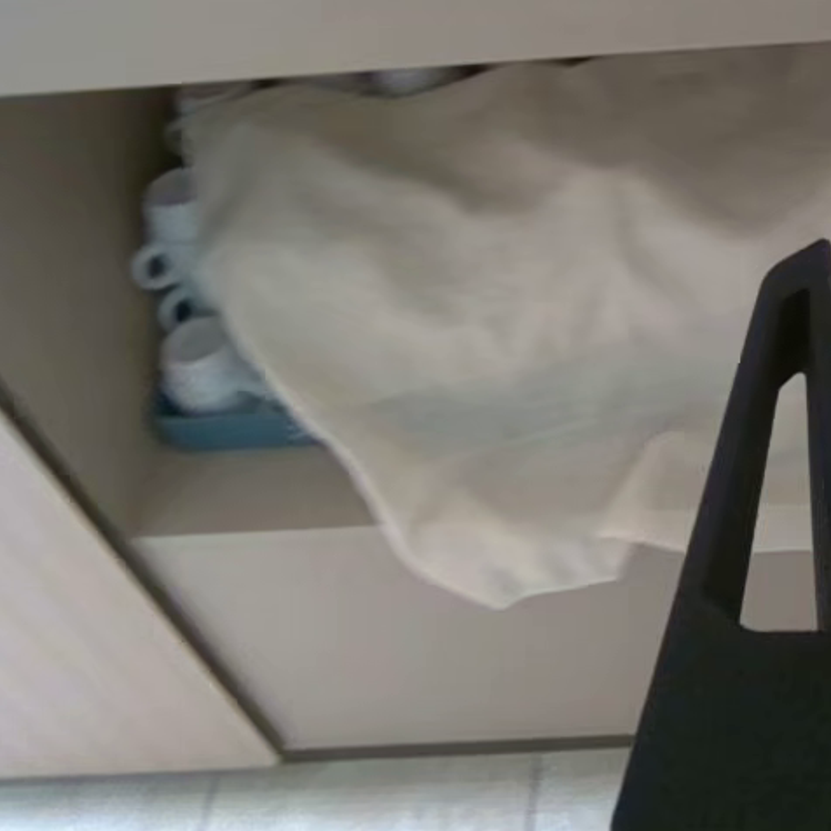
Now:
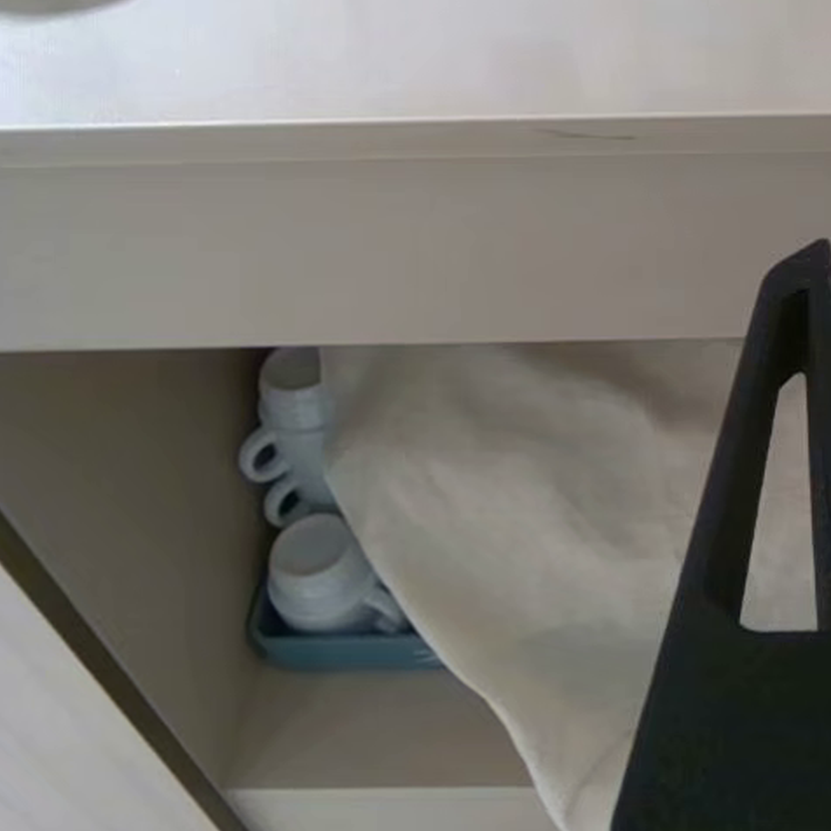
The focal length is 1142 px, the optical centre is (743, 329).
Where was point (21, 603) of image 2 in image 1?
out of view
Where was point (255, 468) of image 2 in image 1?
[147, 277]
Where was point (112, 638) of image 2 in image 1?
[14, 383]
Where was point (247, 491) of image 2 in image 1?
[140, 295]
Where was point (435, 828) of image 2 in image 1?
[312, 574]
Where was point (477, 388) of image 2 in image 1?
[317, 191]
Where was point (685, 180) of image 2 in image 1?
out of view
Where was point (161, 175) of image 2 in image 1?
out of view
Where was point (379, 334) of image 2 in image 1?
[159, 71]
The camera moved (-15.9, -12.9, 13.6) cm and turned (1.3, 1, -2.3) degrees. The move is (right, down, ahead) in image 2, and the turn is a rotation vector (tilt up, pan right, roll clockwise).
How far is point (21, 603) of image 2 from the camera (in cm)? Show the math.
In image 1: out of view, so can't triangulate
Depth by eye ≈ 53.2 cm
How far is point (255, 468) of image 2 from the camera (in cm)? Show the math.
In image 1: (147, 277)
Lens distortion: small
With the camera's turn undone = (147, 277) rotated by (-1.3, -1, 2.3) degrees = (124, 278)
Parallax in y = 278 − 468 = -190 px
Pixels from centre = 278 − 329 = -51 px
Depth = (focal length × move down − pixels from centre × move ahead) ÷ parallax = (1142 × (-12.9) − (-51) × 13.6) ÷ (-190) = (-14731.8 − (-693.6)) ÷ (-190) = -14038.2 ÷ (-190) = 73.9 cm
